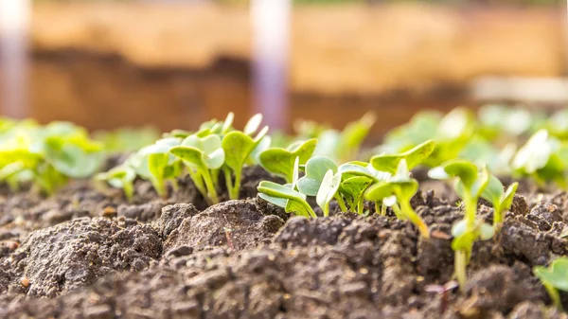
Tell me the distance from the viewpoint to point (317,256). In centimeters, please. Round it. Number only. 33
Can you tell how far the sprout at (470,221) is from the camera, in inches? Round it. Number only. 13
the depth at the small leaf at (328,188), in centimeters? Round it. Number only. 36
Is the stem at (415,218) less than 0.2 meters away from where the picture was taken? no
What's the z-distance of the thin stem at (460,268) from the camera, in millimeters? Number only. 323
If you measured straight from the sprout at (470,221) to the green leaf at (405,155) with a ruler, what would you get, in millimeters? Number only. 40
